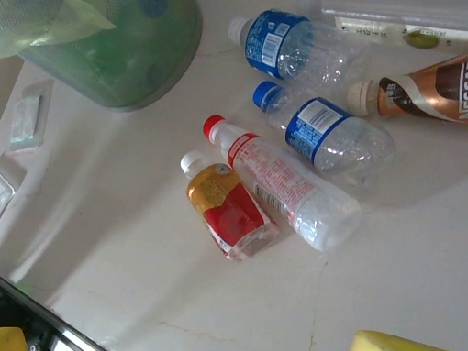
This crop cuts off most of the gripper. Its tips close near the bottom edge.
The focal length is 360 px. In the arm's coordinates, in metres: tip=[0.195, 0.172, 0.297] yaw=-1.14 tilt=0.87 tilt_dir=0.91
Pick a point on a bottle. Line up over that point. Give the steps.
Bottle: pixel (322, 213)
Where the gripper would land: (332, 330)
Gap right in the picture ≈ 0.010 m (measured parallel to the ground, though from here the point appears left of the landing spot)
Gap up in the picture ≈ 0.096 m
Picture right, in the arm's axes = (cos(yaw), sin(yaw)) = (cos(-1.14), sin(-1.14)) = (0.418, -0.909)
Picture up, in the arm's axes = (-sin(yaw), cos(yaw)) = (0.909, 0.418)
Move = gap right × picture right + gap up × picture up = 0.010 × (0.418, -0.909) + 0.096 × (0.909, 0.418) = (0.091, 0.031) m
Target = tip + move = (0.195, 0.172) + (0.091, 0.031) = (0.286, 0.203) m
Length of the move = √(0.091² + 0.031²) = 0.096 m
Already lined up (within 0.02 m)? 0.096 ≥ 0.02, so no
